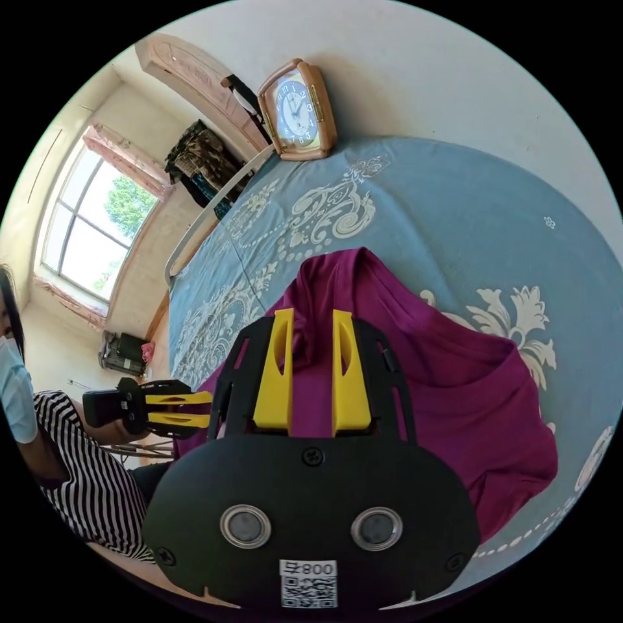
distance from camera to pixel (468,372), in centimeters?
Close to 13.1 centimeters.

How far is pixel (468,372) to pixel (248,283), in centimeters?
Close to 42.4 centimeters.

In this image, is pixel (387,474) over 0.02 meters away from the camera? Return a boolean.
True

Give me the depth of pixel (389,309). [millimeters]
Close to 204 millimeters.

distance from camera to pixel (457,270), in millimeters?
It's 171 millimeters away.

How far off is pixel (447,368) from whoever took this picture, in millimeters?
I'd estimate 144 millimeters.

